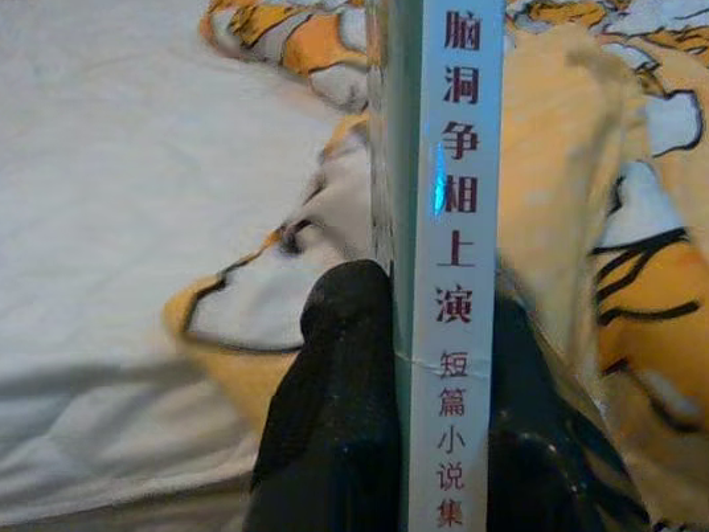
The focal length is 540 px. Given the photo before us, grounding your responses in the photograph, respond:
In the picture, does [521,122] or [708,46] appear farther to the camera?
[708,46]

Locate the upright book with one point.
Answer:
(453, 196)

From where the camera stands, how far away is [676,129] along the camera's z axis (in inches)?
19.14

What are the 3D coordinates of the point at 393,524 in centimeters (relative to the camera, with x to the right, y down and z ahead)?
(0.4, 2.9, 6.2)

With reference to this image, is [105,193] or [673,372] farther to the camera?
[105,193]

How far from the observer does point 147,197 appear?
504mm

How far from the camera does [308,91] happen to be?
0.643 metres

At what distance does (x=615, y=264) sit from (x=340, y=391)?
1.041 ft

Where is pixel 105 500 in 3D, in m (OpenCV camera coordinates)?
(-0.168, 0.158, 0.374)

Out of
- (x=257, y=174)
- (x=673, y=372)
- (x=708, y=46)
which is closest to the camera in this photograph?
(x=673, y=372)

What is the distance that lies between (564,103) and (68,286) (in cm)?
40.1

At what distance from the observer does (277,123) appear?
0.589 meters

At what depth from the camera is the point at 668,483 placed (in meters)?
0.339

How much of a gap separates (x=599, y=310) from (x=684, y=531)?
190 mm

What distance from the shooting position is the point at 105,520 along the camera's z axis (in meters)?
0.387

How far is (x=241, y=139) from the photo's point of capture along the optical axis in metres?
0.571

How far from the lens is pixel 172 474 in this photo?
1.211ft

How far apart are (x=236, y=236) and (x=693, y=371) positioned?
33.3 centimetres
